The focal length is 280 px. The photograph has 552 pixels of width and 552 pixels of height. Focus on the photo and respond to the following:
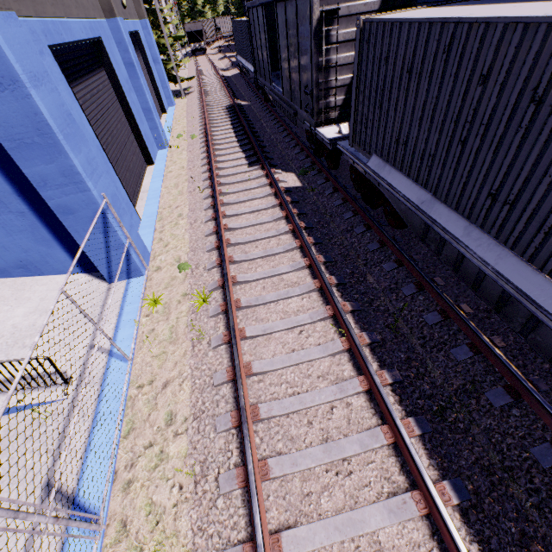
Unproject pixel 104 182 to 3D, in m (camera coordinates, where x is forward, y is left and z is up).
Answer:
(6.13, 3.80, 2.08)

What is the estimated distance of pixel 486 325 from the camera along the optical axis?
496 centimetres

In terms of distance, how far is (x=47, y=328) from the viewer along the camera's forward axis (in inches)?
236

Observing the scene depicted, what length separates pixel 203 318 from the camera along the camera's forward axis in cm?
593

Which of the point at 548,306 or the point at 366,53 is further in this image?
the point at 366,53

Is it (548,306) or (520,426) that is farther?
(520,426)

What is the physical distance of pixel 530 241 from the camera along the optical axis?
354 centimetres

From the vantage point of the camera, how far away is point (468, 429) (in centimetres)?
396

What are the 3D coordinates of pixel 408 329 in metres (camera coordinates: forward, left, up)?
(5.23, -2.51, -1.02)

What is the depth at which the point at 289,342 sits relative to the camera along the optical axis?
5230 mm

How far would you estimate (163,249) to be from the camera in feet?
26.3

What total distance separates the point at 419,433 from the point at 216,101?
23656 millimetres

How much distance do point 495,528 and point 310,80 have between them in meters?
10.4

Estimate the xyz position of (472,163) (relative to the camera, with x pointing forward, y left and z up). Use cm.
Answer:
(410, -292, 167)

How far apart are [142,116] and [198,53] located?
173ft

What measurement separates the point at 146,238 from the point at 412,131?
7503 mm

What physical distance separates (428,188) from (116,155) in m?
9.62

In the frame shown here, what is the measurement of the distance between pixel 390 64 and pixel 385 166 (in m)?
1.86

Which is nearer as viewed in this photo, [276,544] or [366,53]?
[276,544]

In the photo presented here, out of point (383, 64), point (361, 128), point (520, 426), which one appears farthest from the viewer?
point (361, 128)

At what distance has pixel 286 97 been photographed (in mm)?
11617

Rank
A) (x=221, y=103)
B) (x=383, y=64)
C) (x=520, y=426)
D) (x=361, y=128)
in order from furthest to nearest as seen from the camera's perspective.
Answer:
1. (x=221, y=103)
2. (x=361, y=128)
3. (x=383, y=64)
4. (x=520, y=426)

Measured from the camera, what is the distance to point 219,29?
217 feet
